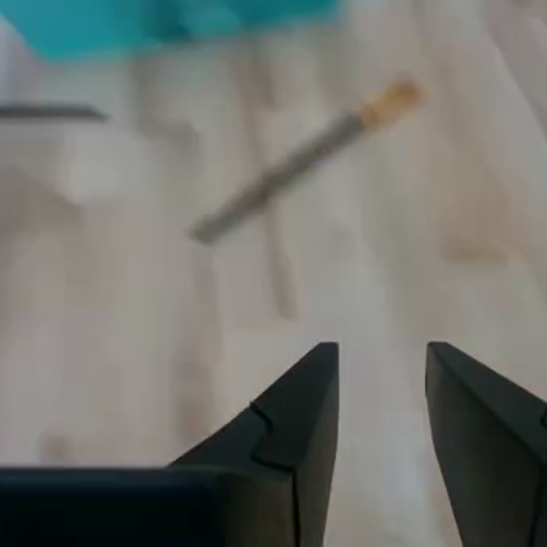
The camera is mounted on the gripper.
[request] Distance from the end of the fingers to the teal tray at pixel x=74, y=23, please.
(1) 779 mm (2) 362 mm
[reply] (2)
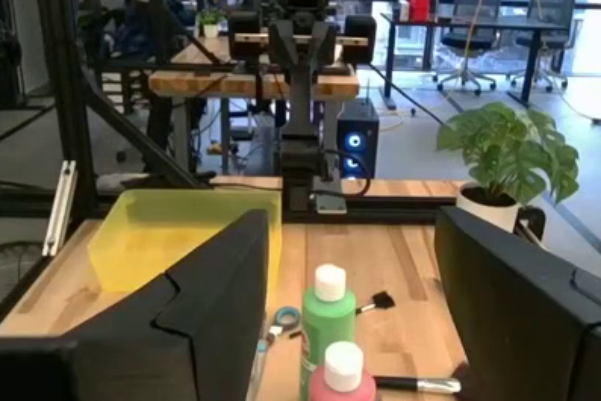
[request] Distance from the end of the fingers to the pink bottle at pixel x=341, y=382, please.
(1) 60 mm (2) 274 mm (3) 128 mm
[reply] (2)
